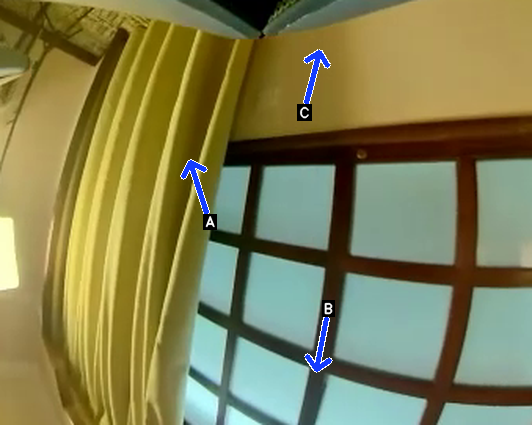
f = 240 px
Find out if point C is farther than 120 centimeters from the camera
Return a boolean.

False

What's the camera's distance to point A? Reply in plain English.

It's roughly 68.0 centimeters from the lens.

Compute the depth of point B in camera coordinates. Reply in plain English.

Close to 55.4 centimeters.

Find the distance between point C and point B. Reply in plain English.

My estimate is 89.5 centimeters.

